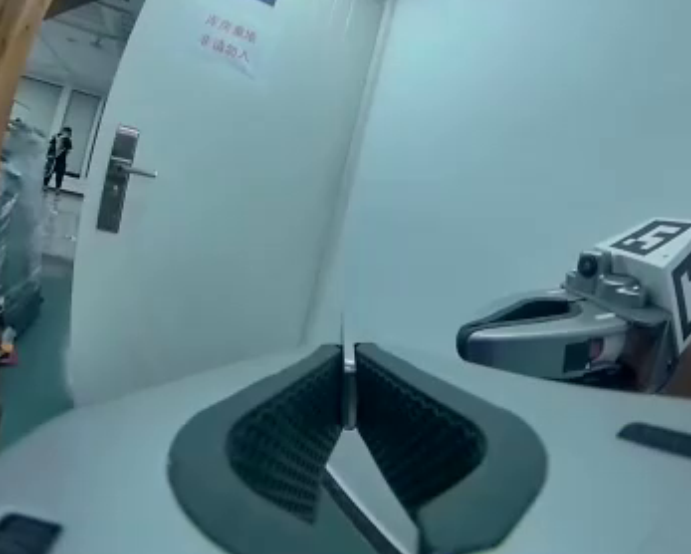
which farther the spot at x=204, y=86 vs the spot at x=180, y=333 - The spot at x=180, y=333.
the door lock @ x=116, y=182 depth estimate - 78.7 centimeters.
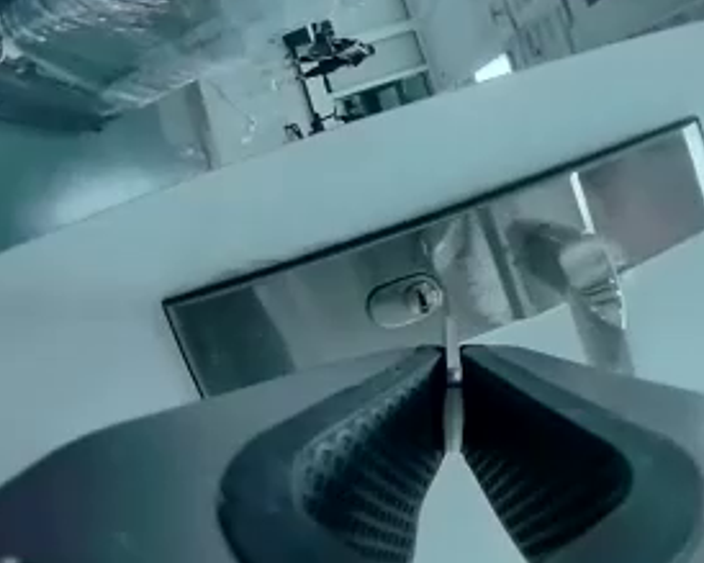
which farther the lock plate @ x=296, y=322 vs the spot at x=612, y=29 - The spot at x=612, y=29.
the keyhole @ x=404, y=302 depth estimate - 20.4 centimeters.
